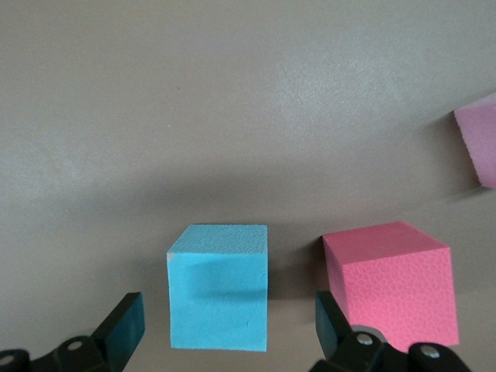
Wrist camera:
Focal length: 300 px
[request] What's the actual width across the light blue block near (215, 261)?
[reply] Around 5.7cm across.
[request] Measure longest side of the light blue block near (215, 261).
[reply] That's around 8.0cm.
[request] How far is the light blue block near (215, 261) to the pink block near (390, 271)?
[reply] approx 9.8cm
